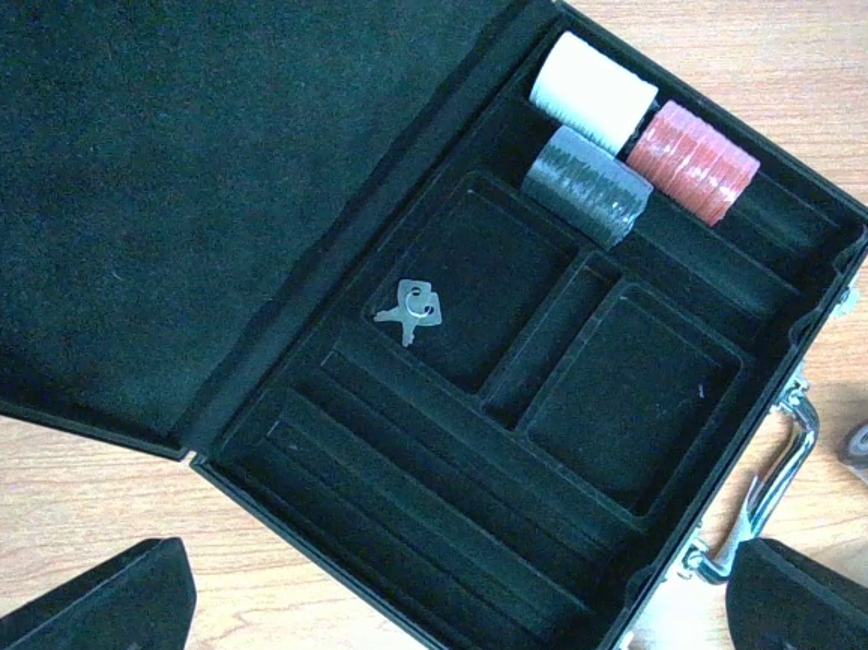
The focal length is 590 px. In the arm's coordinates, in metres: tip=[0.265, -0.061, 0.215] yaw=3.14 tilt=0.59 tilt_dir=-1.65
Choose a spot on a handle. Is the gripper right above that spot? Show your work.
Handle: at (766, 491)
Spot straight below the gripper: (440, 500)
Gap right in the picture ≈ 0.167 m
Gap up in the picture ≈ 0.001 m
Picture right, in the arm's axes = (cos(yaw), sin(yaw)) = (cos(3.14), sin(3.14)) = (-1.000, 0.002)
Picture up, in the arm's axes = (-sin(yaw), cos(yaw)) = (-0.002, -1.000)
Move = gap right × picture right + gap up × picture up = 0.167 × (-1.000, 0.002) + 0.001 × (-0.002, -1.000) = (-0.167, -0.001) m
Target = tip + move = (0.265, -0.061) + (-0.167, -0.001) = (0.098, -0.062) m
Distance to move = √((-0.167)² + (-0.001)²) = 0.167 m
Lined up (within 0.02 m)? 0.167 ≥ 0.02, so no
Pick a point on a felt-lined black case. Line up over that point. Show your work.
Felt-lined black case: at (218, 180)
Spot straight below the gripper: (440, 500)
Gap right in the picture ≈ -0.081 m
Gap up in the picture ≈ 0.117 m
Picture right, in the arm's axes = (cos(yaw), sin(yaw)) = (cos(3.14), sin(3.14)) = (-1.000, 0.002)
Picture up, in the arm's axes = (-sin(yaw), cos(yaw)) = (-0.002, -1.000)
Move = gap right × picture right + gap up × picture up = -0.081 × (-1.000, 0.002) + 0.117 × (-0.002, -1.000) = (0.081, -0.117) m
Target = tip + move = (0.265, -0.061) + (0.081, -0.117) = (0.346, -0.178) m
Distance to move = √(0.081² + (-0.117)²) = 0.142 m
Lined up before moving (within 0.02 m)? 0.142 ≥ 0.02, so no
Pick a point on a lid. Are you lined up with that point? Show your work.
Lid: at (176, 149)
Spot straight below the gripper: (440, 500)
Gap right in the picture ≈ -0.087 m
Gap up in the picture ≈ 0.117 m
Picture right, in the arm's axes = (cos(yaw), sin(yaw)) = (cos(3.14), sin(3.14)) = (-1.000, 0.002)
Picture up, in the arm's axes = (-sin(yaw), cos(yaw)) = (-0.002, -1.000)
Move = gap right × picture right + gap up × picture up = -0.087 × (-1.000, 0.002) + 0.117 × (-0.002, -1.000) = (0.087, -0.117) m
Target = tip + move = (0.265, -0.061) + (0.087, -0.117) = (0.352, -0.178) m
Distance to move = √(0.087² + (-0.117)²) = 0.146 m
Lined up (within 0.02 m)? 0.146 ≥ 0.02, so no
